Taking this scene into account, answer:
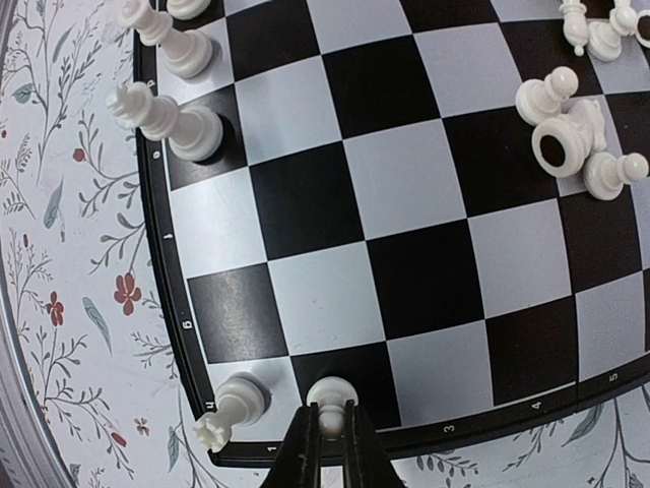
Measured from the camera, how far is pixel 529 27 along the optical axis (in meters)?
0.09

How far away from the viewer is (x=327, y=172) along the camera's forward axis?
0.343ft

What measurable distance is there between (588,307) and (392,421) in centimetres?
7.6

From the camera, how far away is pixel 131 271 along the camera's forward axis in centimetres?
13.8

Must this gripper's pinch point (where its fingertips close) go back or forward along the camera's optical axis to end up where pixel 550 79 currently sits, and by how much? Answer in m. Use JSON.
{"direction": "back", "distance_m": 0.019}

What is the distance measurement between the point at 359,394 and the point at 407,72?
4.12 inches

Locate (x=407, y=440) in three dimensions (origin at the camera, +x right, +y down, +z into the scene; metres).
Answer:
(0.028, 0.067, 0.102)

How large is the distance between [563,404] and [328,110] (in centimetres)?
12.8

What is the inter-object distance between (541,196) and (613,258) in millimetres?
36

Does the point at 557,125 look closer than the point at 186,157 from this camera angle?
Yes

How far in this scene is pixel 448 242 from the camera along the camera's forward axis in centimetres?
9.9

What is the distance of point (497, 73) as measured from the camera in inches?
3.71

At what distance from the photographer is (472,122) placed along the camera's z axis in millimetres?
96

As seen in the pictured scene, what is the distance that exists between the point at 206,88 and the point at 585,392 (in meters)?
0.17

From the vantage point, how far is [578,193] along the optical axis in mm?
91

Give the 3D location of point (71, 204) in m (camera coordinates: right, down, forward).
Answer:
(-0.132, -0.019, 0.146)

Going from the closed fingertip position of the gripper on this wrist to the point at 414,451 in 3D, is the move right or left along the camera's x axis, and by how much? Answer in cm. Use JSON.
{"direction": "right", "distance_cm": 2.9}

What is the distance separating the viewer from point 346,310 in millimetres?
105

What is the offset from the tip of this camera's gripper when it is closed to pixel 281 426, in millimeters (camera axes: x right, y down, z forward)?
(-17, 13, 17)

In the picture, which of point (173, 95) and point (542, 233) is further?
point (173, 95)

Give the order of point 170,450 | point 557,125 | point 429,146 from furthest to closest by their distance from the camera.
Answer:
point 170,450
point 429,146
point 557,125

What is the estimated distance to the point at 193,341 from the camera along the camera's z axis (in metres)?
0.12

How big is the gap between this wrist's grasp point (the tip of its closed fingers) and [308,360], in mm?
21

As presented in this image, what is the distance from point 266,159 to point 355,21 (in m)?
0.06

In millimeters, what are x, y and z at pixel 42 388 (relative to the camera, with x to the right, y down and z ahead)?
(-183, 95, 157)

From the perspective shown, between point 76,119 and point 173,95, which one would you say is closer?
point 173,95

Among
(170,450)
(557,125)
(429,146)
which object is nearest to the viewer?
(557,125)
